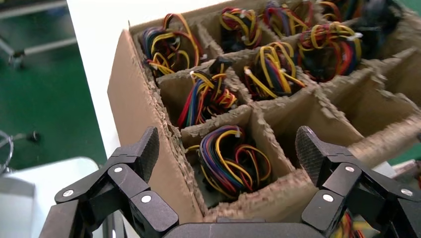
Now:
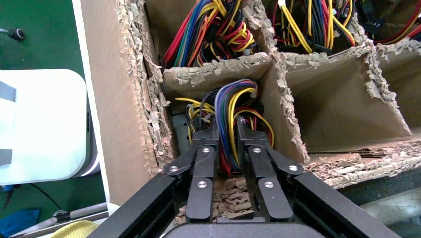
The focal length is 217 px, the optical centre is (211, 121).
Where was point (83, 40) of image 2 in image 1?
[112, 124]
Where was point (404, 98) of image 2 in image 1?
[362, 115]
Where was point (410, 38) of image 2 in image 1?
[340, 75]
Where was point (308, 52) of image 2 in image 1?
[274, 98]
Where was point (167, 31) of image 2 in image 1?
[175, 105]
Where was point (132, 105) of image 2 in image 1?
[166, 153]
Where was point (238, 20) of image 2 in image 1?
[222, 88]
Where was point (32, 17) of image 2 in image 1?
[46, 119]
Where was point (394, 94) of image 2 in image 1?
[342, 113]
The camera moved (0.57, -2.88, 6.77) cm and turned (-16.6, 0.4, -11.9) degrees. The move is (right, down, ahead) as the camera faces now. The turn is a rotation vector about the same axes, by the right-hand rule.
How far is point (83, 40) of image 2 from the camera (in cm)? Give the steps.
Match in image 1: (112, 124)
Lens distortion: small
With the camera's turn undone = (112, 124) rotated by (16.6, -0.4, 11.9) degrees = (113, 38)
Parallax in x = 113 − 83 = 30 px
Pixels from centre = 113 − 211 = -98 px
Depth = (focal length × move right − pixels from centre × move ahead) / parallax = (217 × 0.57 − (-98) × 6.77) / 30 = (123.69 − (-663.46)) / 30 = 787.15 / 30 = 26.2 cm
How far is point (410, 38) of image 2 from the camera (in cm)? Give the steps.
Match in image 1: (340, 75)
Lens distortion: small
With the camera's turn undone = (340, 75) rotated by (16.6, -0.4, 11.9) degrees = (364, 35)
Parallax in x = 364 − 410 = -46 px
Pixels from centre = 364 − 211 = 153 px
Depth = (focal length × move right − pixels from centre × move ahead) / parallax = (217 × 0.57 − 153 × 6.77) / (-46) = (123.69 − 1035.81) / (-46) = -912.12 / (-46) = 19.8 cm
